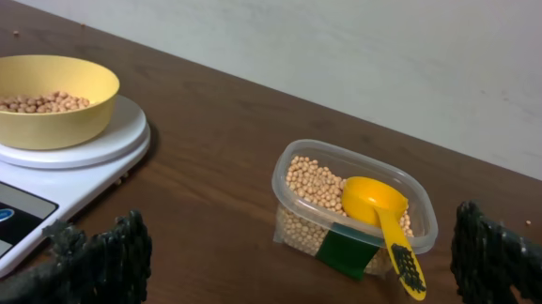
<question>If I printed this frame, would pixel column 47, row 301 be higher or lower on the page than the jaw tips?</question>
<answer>lower</answer>
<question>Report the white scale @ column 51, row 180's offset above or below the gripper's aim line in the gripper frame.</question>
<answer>down: 8cm</answer>
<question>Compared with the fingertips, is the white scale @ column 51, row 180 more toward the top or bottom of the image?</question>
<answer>top</answer>
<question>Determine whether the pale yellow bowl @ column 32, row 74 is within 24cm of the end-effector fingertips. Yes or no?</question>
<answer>no</answer>
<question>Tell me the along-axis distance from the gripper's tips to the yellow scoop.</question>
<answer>17cm</answer>
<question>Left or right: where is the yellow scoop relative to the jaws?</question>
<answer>right</answer>
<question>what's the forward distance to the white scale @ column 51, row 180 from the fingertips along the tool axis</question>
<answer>15cm</answer>
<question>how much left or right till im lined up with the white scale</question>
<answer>left: 21cm</answer>
